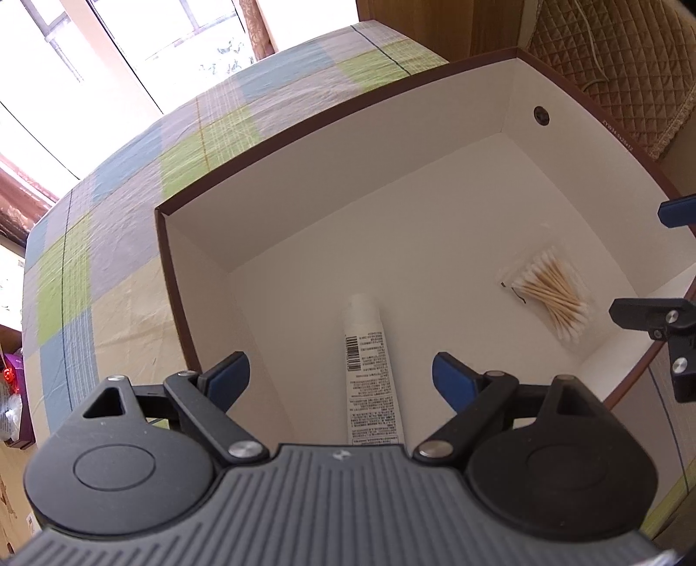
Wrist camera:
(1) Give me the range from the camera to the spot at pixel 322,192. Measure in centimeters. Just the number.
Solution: 27.5
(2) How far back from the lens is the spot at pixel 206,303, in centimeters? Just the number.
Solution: 21.2
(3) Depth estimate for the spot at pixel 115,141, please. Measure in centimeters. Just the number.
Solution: 133.5
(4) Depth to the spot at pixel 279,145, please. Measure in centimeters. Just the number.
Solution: 21.1
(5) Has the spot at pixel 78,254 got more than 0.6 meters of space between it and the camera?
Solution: no
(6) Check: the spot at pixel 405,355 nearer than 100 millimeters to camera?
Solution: no
